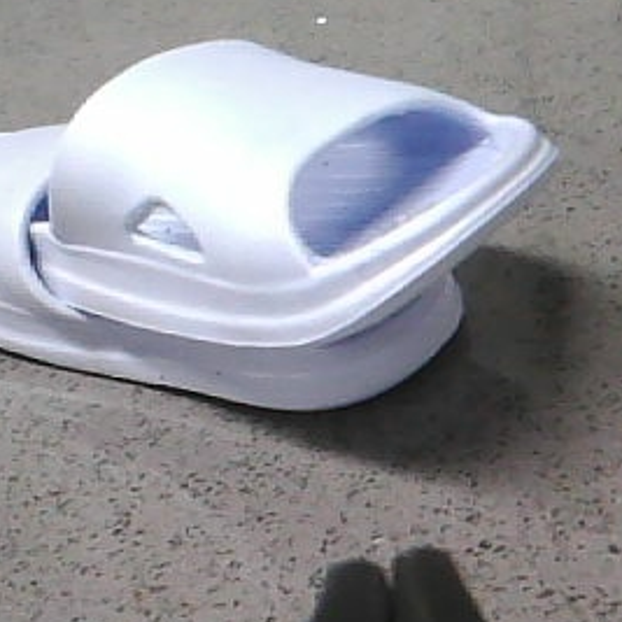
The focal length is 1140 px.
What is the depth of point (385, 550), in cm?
29.0
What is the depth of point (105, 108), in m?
0.306
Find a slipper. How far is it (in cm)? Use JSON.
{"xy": [248, 222], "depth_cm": 27.1}
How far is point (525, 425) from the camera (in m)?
0.316
